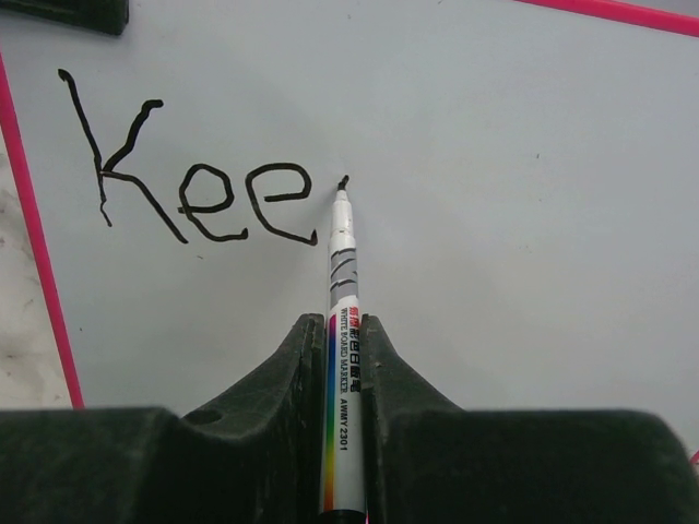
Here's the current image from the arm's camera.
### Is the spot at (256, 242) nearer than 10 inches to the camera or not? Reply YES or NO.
YES.

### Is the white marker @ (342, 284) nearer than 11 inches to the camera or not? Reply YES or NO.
YES.

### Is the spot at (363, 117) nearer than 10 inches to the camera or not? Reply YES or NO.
YES.

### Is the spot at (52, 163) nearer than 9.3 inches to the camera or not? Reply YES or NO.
YES.

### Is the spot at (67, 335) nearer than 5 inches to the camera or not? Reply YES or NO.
NO.

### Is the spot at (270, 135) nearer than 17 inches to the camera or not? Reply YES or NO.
YES.

